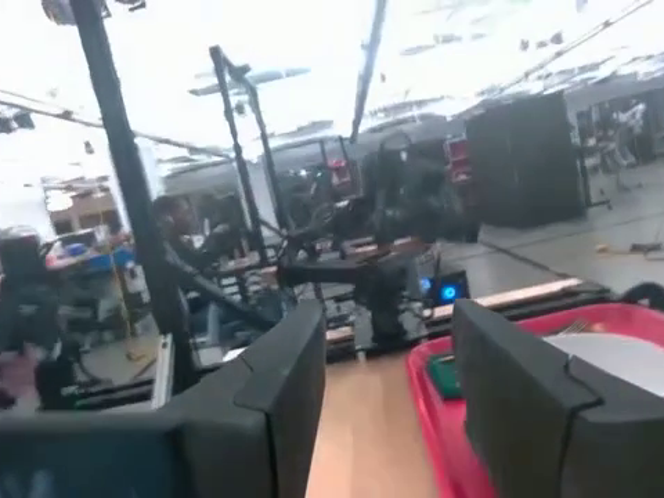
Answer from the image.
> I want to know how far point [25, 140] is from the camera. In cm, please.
Around 368.4cm.
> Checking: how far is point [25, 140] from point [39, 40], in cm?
About 83.3cm apart.
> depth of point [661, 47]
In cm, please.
Looks like 403.0cm.
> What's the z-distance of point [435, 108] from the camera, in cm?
Somewhere near 441.1cm.
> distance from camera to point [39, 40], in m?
About 3.264m from the camera.
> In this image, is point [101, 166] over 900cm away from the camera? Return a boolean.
False
